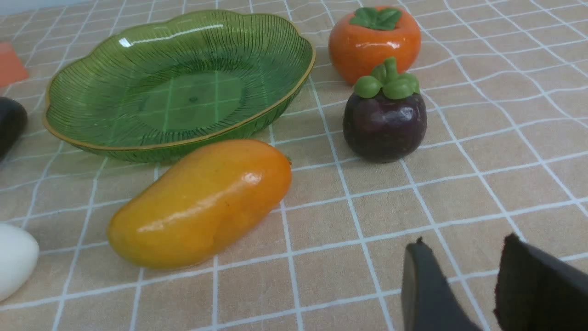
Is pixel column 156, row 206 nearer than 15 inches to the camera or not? yes
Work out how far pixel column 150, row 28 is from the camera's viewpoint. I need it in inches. 18.2
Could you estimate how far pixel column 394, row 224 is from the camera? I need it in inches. 10.8
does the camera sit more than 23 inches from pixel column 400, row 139 no
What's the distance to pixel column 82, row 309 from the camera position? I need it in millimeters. 256
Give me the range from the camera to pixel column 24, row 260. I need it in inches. 10.0
